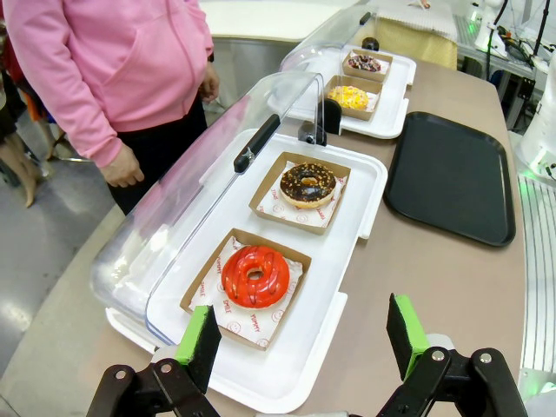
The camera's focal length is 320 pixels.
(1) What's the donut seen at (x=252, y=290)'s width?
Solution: Approximately 90mm
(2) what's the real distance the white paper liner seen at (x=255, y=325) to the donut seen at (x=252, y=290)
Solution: Approximately 50mm
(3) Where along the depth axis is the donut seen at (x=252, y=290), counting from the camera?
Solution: Approximately 400mm
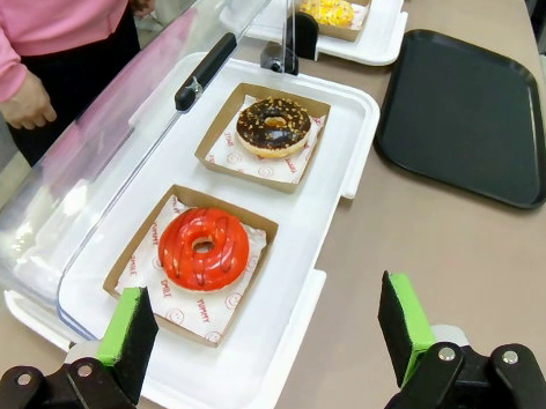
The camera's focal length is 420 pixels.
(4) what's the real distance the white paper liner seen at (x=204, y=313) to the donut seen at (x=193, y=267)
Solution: Approximately 50mm
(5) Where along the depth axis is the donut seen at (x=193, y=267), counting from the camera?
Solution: Approximately 400mm
